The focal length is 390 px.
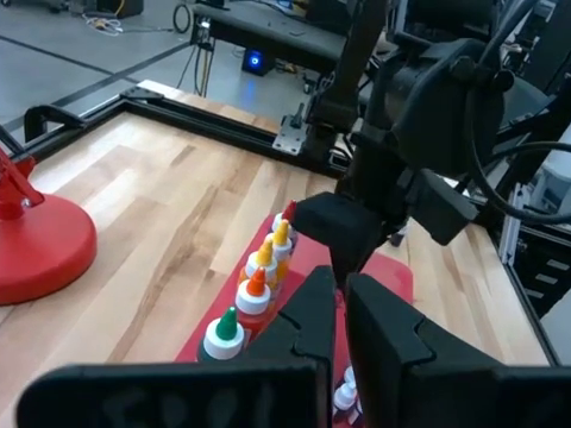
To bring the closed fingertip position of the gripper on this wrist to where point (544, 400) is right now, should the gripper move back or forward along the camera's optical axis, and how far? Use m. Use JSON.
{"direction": "back", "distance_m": 0.074}

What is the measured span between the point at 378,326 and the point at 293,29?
3.777 feet

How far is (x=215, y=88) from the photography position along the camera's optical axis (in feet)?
10.42

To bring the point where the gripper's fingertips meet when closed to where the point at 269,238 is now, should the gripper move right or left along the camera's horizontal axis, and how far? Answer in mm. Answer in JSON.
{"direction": "left", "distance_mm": 31}

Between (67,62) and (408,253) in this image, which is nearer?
(408,253)

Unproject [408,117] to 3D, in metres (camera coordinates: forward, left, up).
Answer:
(0.221, -0.072, 0.057)

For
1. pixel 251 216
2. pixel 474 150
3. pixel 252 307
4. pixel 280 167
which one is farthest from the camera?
pixel 280 167

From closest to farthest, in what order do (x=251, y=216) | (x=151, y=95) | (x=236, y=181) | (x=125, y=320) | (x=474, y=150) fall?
(x=474, y=150)
(x=125, y=320)
(x=251, y=216)
(x=236, y=181)
(x=151, y=95)

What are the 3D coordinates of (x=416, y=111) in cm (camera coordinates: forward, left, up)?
(22.0, -7.6, 6.0)

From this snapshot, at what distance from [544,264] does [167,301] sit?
2.375 feet

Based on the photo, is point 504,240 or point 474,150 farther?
point 504,240

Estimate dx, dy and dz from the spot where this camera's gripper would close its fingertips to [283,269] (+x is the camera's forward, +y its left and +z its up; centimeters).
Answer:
(27.4, 1.8, -3.5)

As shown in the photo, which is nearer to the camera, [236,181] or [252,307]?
[252,307]

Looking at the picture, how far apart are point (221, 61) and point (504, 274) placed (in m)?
3.72

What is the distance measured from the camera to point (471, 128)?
21.8 centimetres

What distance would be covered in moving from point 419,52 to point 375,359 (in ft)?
0.79

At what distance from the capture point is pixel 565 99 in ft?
1.89

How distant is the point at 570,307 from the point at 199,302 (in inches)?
99.95

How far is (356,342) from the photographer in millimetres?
86

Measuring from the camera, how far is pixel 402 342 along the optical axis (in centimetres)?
6.3

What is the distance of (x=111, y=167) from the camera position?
57.4cm

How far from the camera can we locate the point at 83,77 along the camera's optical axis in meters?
2.94

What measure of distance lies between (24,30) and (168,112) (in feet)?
11.69

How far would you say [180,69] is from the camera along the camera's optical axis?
351.9cm

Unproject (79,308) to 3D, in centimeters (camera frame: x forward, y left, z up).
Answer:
(37.3, 19.5, -9.0)

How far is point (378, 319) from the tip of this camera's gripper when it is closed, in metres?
0.04

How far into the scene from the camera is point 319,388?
3.4cm
